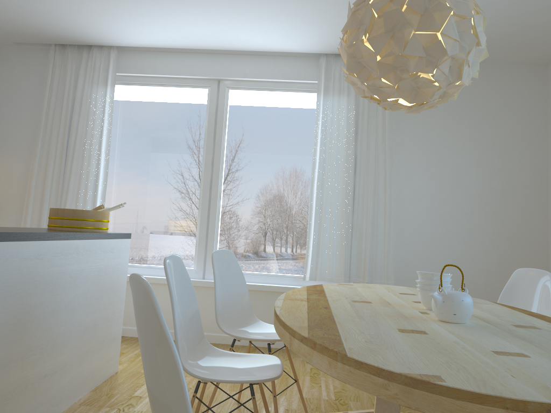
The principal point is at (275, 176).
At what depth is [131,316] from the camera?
4352 millimetres

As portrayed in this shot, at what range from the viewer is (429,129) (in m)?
4.39

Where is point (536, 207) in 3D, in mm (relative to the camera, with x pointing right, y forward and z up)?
(2331, 4250, -275)

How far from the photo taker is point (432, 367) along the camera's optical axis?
111 cm

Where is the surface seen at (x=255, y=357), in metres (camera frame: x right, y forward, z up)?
(-0.09, 2.09, -0.80)

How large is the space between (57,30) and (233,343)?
330 centimetres

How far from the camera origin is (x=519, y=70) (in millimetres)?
4406

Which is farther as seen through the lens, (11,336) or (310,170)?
(310,170)

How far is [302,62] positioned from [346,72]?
2383mm

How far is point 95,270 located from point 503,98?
3754 mm

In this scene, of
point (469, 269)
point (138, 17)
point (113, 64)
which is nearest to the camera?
point (138, 17)

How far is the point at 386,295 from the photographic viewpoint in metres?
2.49

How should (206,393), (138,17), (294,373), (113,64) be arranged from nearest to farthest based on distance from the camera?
(294,373) → (206,393) → (138,17) → (113,64)

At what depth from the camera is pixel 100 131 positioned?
15.0 feet

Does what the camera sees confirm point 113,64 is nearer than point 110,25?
No

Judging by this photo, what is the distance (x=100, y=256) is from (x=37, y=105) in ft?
8.06

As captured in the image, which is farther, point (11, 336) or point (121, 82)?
point (121, 82)

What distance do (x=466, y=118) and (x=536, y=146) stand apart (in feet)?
2.18

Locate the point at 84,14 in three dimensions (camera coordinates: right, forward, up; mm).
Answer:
(-1572, 3926, 1334)

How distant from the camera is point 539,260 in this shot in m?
4.19

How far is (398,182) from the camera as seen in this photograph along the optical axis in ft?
14.3

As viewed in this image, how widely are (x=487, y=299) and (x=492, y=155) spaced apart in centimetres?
129

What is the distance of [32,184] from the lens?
14.7 ft
